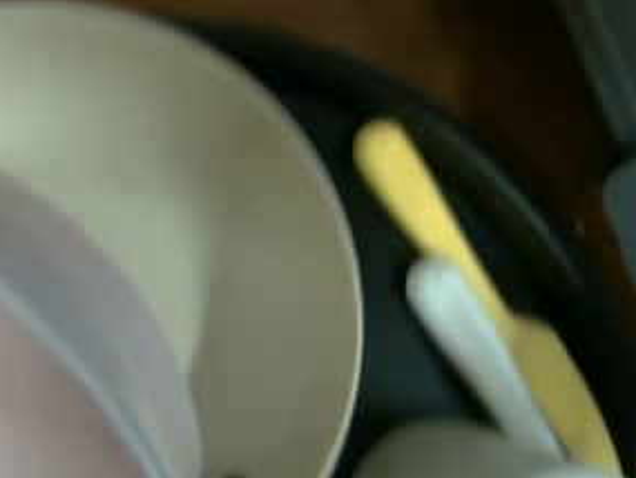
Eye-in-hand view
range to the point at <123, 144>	261 millimetres.
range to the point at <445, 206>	309 millimetres.
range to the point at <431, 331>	294 millimetres.
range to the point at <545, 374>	299 millimetres.
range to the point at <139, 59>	243 millimetres.
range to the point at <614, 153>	346 millimetres.
